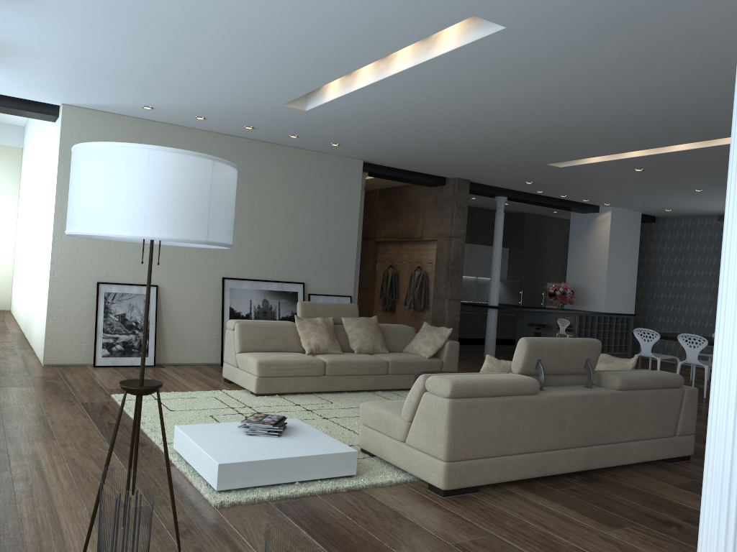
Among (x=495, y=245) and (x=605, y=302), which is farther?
(x=605, y=302)

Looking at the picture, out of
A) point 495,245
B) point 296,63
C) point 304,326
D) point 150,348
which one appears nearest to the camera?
point 296,63

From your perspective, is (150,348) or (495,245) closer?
(150,348)

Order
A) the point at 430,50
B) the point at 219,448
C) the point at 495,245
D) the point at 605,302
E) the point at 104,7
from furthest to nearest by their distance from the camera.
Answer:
the point at 605,302
the point at 495,245
the point at 430,50
the point at 104,7
the point at 219,448

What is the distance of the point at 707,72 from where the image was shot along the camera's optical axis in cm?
480

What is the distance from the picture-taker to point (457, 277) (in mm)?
10392

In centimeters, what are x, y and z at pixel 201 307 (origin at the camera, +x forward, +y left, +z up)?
(820, 214, -41)

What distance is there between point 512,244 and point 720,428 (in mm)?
12851

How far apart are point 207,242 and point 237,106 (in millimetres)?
4576

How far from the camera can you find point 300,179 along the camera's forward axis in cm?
886

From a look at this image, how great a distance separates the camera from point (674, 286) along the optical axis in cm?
1310

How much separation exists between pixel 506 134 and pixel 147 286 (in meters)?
5.31

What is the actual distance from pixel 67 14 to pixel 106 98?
2.42 metres

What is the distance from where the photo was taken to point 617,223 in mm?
12479

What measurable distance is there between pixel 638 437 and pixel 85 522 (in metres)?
3.74

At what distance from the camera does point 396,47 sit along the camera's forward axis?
4.74m

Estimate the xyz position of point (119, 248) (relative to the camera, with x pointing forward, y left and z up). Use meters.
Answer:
(7.65, 2.98, 0.33)

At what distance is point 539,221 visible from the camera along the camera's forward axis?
14522 millimetres

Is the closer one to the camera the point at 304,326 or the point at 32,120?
the point at 304,326

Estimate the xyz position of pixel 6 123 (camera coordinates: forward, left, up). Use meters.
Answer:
(13.44, 7.63, 3.20)

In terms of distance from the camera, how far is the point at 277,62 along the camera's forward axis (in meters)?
5.30

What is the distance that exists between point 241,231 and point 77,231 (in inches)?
234

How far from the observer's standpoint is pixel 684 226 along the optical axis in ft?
42.7
